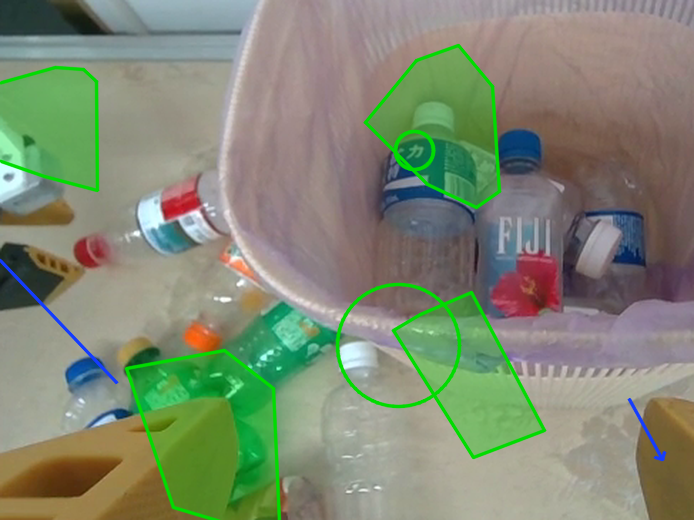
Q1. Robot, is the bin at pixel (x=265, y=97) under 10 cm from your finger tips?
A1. No

